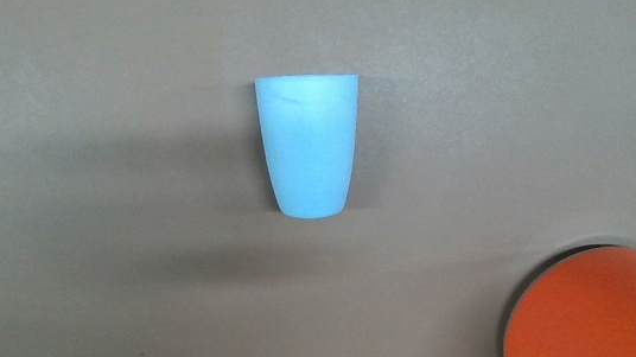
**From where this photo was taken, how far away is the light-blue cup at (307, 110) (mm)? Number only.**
317

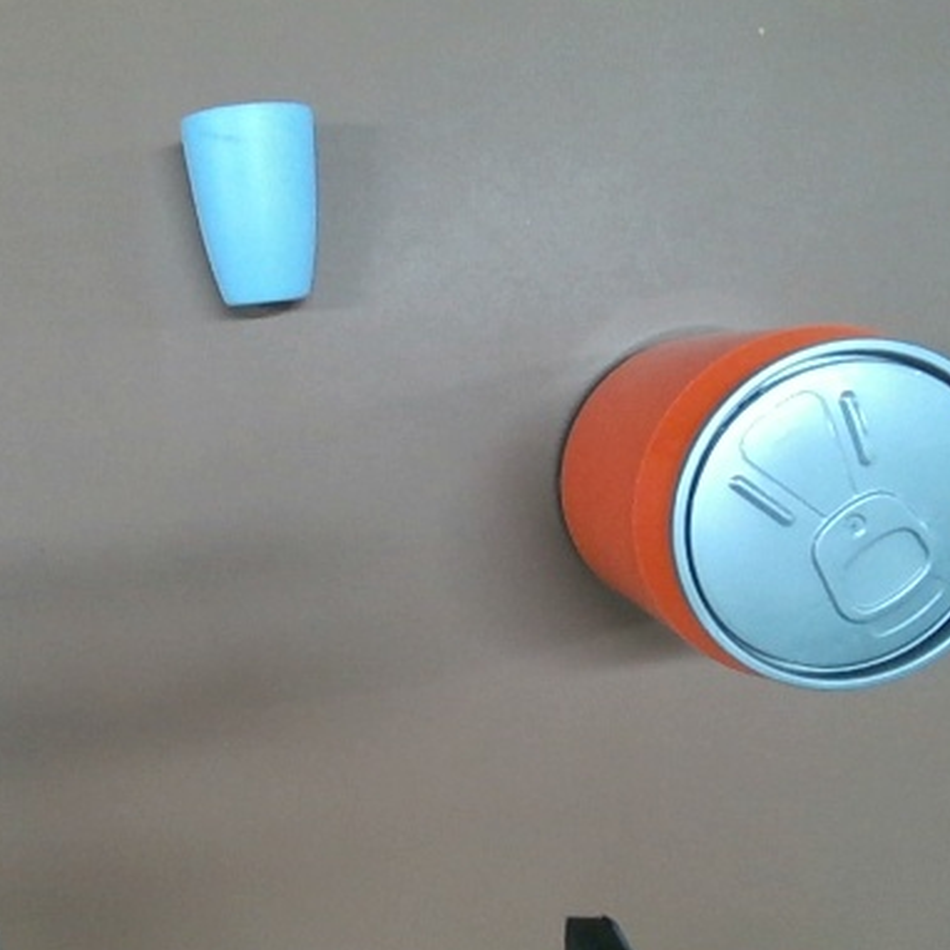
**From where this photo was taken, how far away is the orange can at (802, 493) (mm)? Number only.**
441

